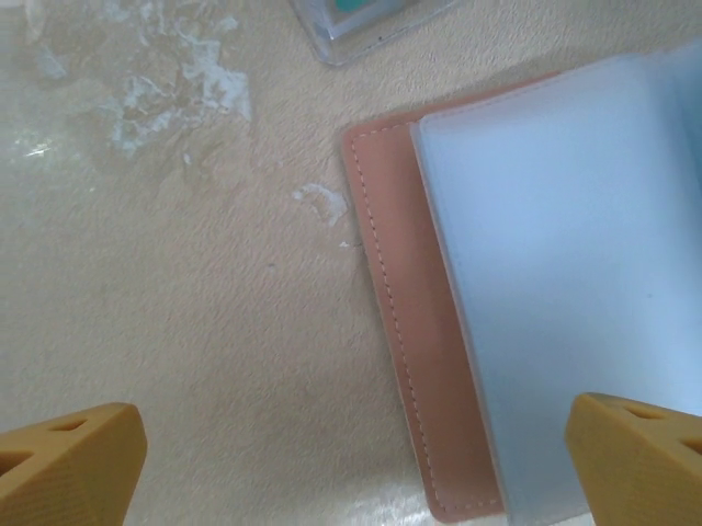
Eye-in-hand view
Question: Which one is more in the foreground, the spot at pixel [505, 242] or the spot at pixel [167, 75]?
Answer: The spot at pixel [505, 242].

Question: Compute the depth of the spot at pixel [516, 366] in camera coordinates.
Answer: 9.8 centimetres.

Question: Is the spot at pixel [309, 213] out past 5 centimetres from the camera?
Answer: Yes.

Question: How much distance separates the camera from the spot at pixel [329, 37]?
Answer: 11.7 centimetres.

